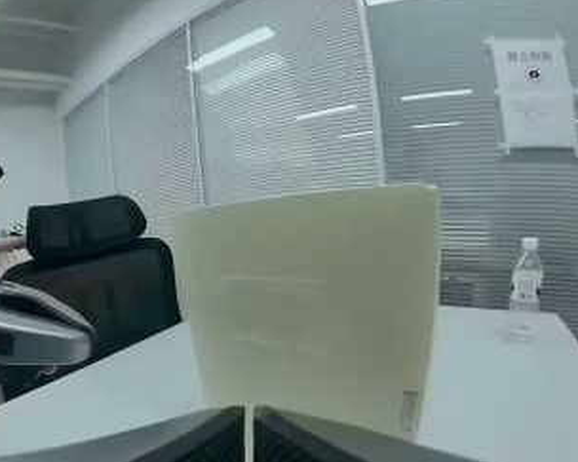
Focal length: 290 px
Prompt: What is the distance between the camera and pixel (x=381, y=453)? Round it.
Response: Approximately 0.07 m.

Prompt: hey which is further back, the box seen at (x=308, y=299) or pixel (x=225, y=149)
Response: Pixel (x=225, y=149).

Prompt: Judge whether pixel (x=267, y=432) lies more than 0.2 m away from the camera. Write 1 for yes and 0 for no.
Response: 0

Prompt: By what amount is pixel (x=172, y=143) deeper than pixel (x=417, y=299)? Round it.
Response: Approximately 1.70 m.

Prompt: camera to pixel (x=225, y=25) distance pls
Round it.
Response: Approximately 1.59 m.

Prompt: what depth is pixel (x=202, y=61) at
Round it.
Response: Approximately 1.69 m.

